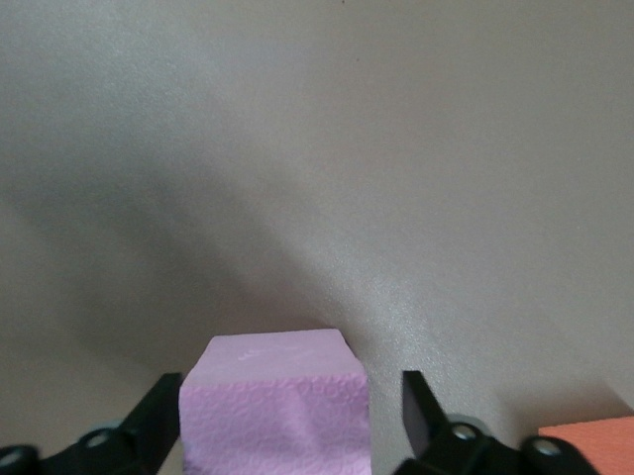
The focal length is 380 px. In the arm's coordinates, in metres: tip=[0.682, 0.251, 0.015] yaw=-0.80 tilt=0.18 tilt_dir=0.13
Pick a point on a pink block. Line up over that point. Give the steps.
Pink block: pixel (278, 406)
Spot straight below the gripper: (294, 378)
Gap right in the image ≈ -0.006 m
Gap up in the image ≈ 0.008 m (as if seen from straight overhead; perspective puts the point's pixel below the landing spot)
Image right, in the arm's axes = (cos(yaw), sin(yaw)) = (cos(-0.80), sin(-0.80)) = (0.697, -0.717)
Image up, in the arm's axes = (-sin(yaw), cos(yaw)) = (0.717, 0.697)
Move = gap right × image right + gap up × image up = -0.006 × (0.697, -0.717) + 0.008 × (0.717, 0.697) = (0.002, 0.010) m
Goal = tip + move = (0.682, 0.251) + (0.002, 0.010) = (0.684, 0.261) m
Distance to move = √(0.002² + 0.010²) = 0.010 m
Lined up to begin with (within 0.02 m)? 0.010 < 0.02, so yes
